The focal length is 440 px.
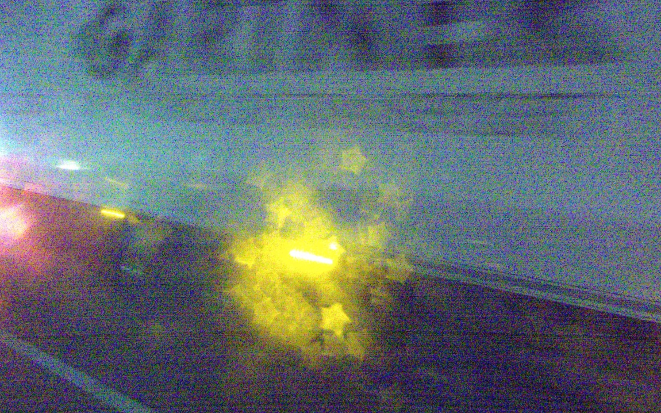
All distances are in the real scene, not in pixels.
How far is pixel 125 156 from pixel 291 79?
2289mm

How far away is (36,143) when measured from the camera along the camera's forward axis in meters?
5.80

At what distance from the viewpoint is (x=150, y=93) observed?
4739 millimetres

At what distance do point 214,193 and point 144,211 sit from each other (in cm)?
101

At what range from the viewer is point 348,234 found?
11.3 feet

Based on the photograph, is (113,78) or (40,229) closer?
(113,78)

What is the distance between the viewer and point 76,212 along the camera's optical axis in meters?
5.23

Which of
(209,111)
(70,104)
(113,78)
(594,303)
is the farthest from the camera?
(70,104)

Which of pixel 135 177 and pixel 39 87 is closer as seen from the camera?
pixel 135 177

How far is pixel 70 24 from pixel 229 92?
3.02m

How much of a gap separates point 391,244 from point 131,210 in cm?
303

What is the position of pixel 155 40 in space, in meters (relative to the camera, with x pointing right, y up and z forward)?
(-1.91, 1.74, 4.73)

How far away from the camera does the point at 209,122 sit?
4273 mm

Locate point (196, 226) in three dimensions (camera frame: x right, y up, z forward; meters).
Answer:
(-1.31, -0.18, 4.25)

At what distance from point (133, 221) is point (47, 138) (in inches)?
81.0

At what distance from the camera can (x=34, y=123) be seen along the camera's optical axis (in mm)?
5853

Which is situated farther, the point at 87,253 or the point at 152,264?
the point at 87,253

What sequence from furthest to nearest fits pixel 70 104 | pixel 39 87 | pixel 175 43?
1. pixel 39 87
2. pixel 70 104
3. pixel 175 43

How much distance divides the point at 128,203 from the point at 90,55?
1.96 m

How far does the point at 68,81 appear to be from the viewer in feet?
18.2

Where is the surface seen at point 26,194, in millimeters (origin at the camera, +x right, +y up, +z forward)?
(-4082, 154, 5827)

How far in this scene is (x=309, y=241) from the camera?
11.9 feet

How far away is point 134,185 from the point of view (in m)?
4.80
